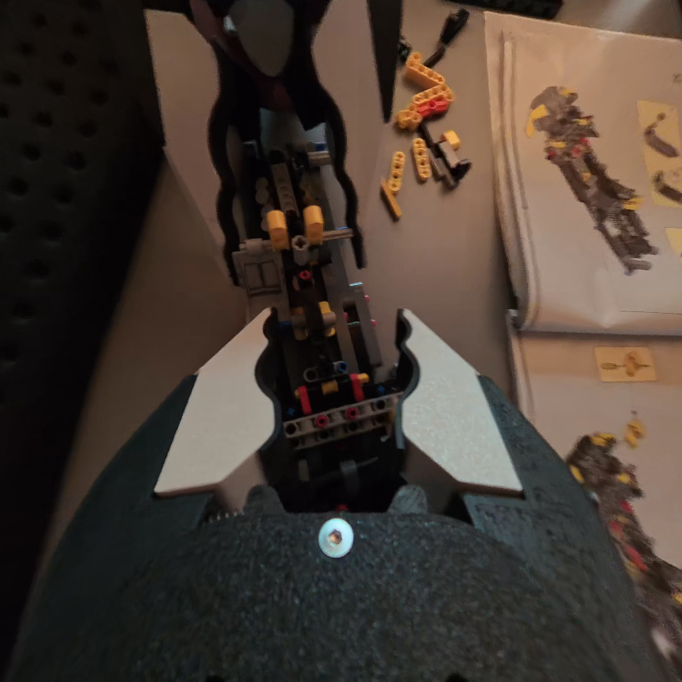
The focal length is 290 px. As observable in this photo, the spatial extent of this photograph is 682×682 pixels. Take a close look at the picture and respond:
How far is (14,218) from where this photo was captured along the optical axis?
15.0cm

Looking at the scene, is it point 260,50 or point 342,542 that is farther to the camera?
point 260,50

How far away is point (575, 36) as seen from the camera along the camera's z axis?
242mm

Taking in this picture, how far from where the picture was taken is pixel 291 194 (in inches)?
5.69

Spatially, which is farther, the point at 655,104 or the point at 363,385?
the point at 655,104

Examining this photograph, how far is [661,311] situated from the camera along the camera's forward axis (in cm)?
18.5

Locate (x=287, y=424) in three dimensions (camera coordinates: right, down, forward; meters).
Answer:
(-0.026, 0.041, 0.141)

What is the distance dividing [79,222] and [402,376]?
188mm

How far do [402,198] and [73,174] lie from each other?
19.6 cm

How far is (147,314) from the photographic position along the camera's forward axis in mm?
171

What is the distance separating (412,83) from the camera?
21.9 cm

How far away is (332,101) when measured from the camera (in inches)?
4.69

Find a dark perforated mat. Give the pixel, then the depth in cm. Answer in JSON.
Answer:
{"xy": [55, 184], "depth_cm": 15.5}

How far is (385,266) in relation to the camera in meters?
0.193

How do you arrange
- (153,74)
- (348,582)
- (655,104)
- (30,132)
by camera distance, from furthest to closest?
(655,104) > (30,132) > (153,74) > (348,582)

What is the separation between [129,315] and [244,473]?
0.505ft

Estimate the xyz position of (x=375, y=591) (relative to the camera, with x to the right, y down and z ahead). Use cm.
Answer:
(0.5, 3.8, 4.4)

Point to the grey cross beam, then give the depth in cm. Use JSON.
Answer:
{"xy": [339, 417], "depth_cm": 14.7}

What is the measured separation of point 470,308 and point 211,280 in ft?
0.559
